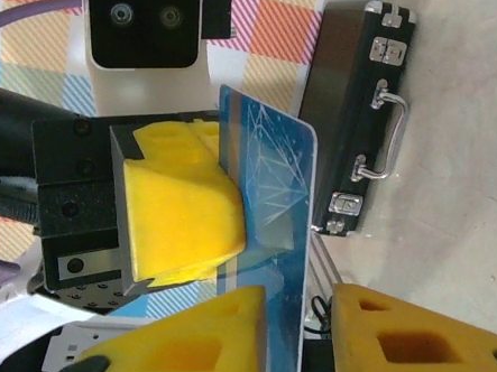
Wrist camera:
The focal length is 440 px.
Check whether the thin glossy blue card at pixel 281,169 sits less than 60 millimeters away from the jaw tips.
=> yes
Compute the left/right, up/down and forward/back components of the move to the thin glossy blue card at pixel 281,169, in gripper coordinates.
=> left by 4 millimeters, up by 27 millimeters, forward by 12 millimeters
